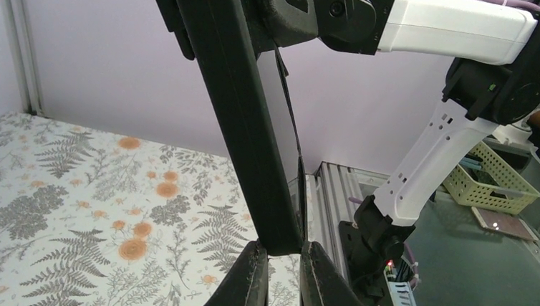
Point column 21, row 194 sits fifty-four centimetres from the camera.
Of point column 204, row 121 and point column 497, row 102, nearest the camera position is point column 497, row 102.
The Euclidean distance from point column 448, row 109 to point column 392, row 221 measures eighteen centimetres.
Judging by eye, point column 392, row 221 is forty-six centimetres from the camera.
Depth comparison of point column 195, row 249 and point column 448, row 109: the farther is point column 195, row 249.
The distance between the camera and point column 448, row 99 comes out to forty centimetres.
The vector from point column 204, row 121 to point column 21, row 194 has a length of thirty-eight centimetres.
